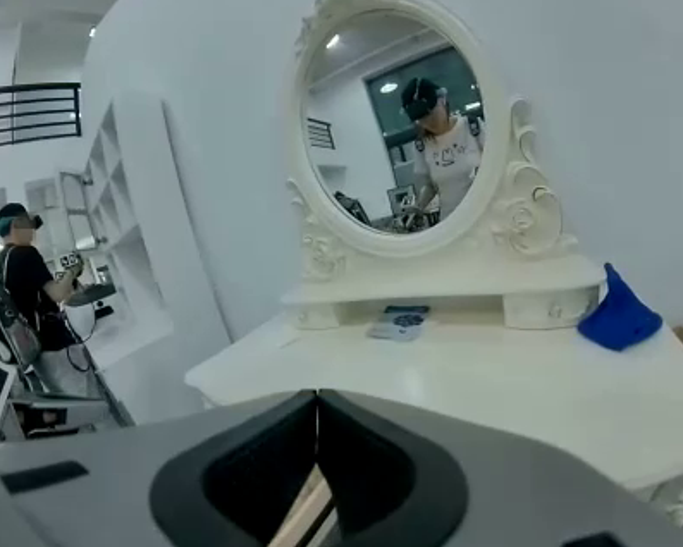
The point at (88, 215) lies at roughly 153.1 centimetres from the camera.
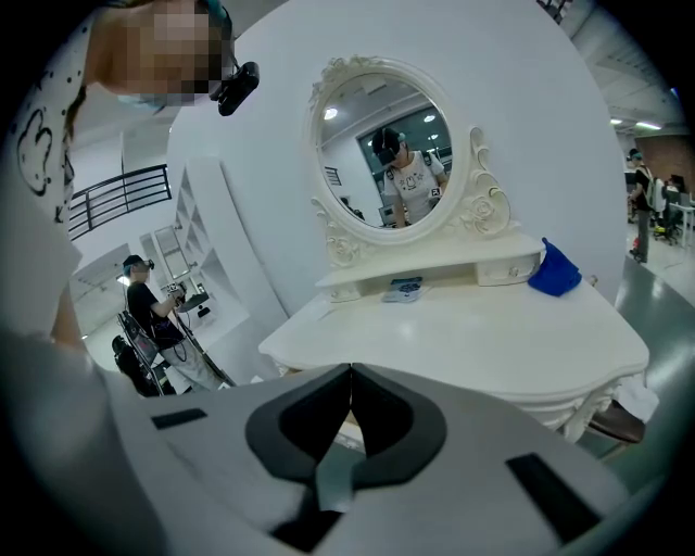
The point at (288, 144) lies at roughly 58.5 centimetres from the camera.
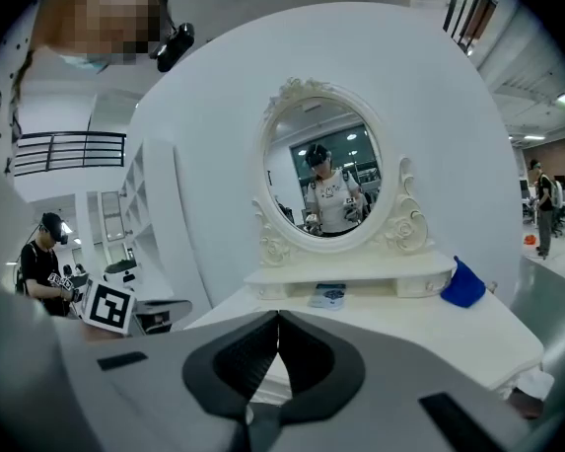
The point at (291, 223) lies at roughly 62.1 centimetres from the camera.
